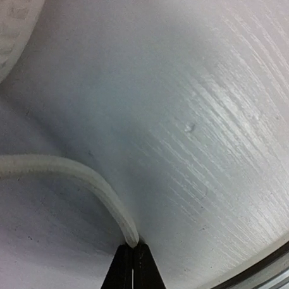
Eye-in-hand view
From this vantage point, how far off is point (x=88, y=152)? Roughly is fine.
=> Roughly 7cm
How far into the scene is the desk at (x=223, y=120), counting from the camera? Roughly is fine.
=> Roughly 7cm
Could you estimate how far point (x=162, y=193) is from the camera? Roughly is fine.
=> Roughly 8cm
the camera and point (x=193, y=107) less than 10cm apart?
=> Yes
